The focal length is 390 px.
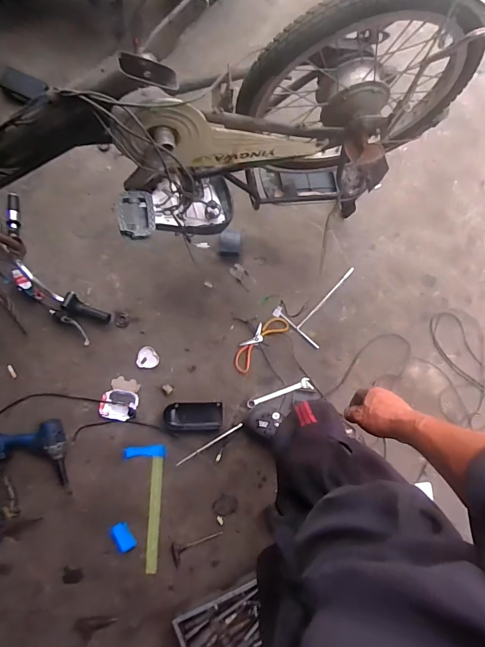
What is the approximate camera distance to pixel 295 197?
1167mm

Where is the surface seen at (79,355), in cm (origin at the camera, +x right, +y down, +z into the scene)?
(-57.1, 11.5, 140.4)

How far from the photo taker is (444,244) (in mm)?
1405

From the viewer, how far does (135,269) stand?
1475 mm

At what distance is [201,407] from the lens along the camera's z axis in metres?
1.317

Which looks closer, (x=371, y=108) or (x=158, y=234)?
(x=371, y=108)

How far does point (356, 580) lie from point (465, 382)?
120.2 cm

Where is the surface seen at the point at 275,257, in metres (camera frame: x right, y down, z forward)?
(0.123, -0.239, 1.436)

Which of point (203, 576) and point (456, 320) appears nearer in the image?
point (203, 576)

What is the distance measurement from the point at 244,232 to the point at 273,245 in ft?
0.377

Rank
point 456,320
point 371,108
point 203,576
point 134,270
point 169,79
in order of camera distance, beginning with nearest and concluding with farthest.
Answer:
point 169,79 < point 371,108 < point 203,576 < point 456,320 < point 134,270

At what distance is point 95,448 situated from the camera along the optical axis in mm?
1322

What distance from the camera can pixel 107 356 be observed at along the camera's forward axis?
4.630 ft

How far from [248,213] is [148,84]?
2.616ft

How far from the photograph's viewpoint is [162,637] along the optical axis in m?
1.158

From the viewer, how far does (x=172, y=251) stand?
1.451 meters

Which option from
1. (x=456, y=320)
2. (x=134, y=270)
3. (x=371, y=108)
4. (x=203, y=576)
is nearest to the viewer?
(x=371, y=108)

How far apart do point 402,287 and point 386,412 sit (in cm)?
96.8

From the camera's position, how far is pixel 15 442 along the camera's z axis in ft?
4.356

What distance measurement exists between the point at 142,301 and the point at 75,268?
0.980 feet

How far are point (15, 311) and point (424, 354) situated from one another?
1406 millimetres

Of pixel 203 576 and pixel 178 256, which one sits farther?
pixel 178 256

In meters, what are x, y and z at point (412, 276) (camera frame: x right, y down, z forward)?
(0.606, -0.167, 1.381)
